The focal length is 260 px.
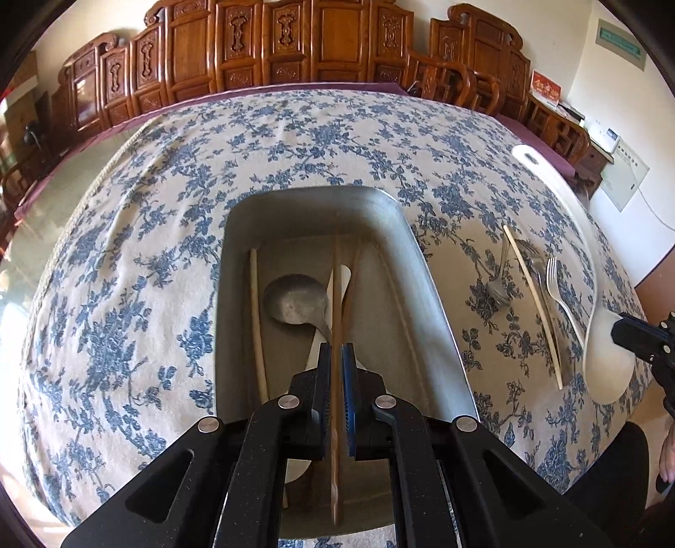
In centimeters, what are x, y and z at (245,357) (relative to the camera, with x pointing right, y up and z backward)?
(-5.9, -4.5, -15.5)

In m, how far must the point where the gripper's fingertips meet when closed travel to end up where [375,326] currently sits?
0.06

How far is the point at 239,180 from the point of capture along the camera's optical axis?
0.27m

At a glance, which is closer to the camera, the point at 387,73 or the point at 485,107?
the point at 485,107

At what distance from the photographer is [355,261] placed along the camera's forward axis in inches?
8.36

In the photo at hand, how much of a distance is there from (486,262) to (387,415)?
0.21 meters

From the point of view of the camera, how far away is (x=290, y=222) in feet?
0.67

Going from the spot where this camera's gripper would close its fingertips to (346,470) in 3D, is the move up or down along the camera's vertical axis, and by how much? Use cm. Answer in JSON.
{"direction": "down", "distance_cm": 7.7}

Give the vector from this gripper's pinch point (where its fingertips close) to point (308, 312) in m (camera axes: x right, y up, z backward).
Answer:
(-0.020, 0.017, -0.048)

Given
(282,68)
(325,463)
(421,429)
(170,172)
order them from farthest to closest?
1. (282,68)
2. (170,172)
3. (325,463)
4. (421,429)

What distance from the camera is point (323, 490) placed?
0.395ft

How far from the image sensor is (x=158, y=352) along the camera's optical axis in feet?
0.52

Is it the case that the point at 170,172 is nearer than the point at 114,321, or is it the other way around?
the point at 114,321

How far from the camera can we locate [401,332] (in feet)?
0.60

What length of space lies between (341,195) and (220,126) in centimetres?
35.1

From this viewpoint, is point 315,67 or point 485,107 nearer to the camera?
point 485,107

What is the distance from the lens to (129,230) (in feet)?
0.73

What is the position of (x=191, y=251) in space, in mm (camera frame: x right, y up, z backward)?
(-134, 33, -210)

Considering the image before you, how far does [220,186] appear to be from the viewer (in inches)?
10.35

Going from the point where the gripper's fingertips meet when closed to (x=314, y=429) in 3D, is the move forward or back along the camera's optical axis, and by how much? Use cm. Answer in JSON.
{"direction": "back", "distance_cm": 5.9}

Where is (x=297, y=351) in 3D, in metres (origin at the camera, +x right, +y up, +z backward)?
(-0.027, -0.043, -0.170)

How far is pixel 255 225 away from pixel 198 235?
0.08 metres

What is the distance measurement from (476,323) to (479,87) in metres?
0.97

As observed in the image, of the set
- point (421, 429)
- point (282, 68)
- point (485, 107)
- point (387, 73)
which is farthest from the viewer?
point (387, 73)

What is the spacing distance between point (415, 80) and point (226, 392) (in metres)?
1.29

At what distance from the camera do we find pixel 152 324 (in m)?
0.17

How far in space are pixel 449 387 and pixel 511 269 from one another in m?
0.17
